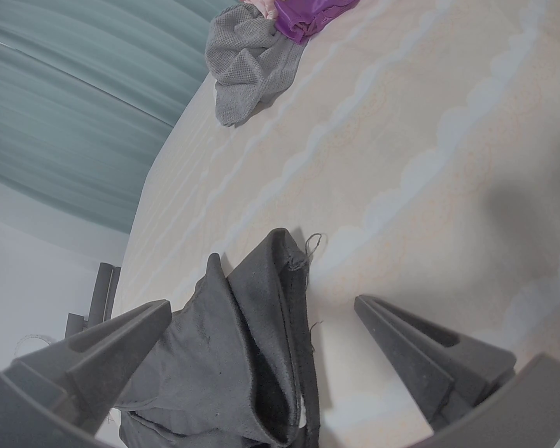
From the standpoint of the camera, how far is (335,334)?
0.323 feet

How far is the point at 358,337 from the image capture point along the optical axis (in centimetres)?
9.0

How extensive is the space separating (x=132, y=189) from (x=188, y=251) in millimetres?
2025

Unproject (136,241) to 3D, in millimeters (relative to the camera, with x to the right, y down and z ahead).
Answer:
(-507, 74, 613)

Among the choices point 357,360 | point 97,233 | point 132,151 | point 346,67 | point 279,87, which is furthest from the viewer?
point 97,233

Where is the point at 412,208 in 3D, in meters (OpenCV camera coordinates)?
(0.064, -0.006, 0.089)

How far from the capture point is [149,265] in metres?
0.377

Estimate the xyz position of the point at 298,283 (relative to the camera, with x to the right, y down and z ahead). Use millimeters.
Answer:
(11, 35, 118)

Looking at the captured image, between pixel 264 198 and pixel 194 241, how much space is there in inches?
5.06

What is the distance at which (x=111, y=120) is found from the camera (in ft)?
3.681

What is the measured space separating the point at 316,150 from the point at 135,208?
2407mm

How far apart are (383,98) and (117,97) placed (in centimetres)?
174.3

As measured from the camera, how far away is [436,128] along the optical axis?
85mm

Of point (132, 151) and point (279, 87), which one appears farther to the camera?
point (132, 151)

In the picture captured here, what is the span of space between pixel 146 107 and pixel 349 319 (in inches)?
67.37

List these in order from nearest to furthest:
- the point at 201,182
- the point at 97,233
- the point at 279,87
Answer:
the point at 279,87, the point at 201,182, the point at 97,233

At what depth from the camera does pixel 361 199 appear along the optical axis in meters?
0.110

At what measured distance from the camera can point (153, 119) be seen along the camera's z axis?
1.230 metres

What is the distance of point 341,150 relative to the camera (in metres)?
0.128

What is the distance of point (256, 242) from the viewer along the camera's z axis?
0.159 m

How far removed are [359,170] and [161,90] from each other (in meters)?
1.588

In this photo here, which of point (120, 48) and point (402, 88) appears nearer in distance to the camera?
point (402, 88)

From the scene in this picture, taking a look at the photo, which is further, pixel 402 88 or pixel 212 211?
pixel 212 211
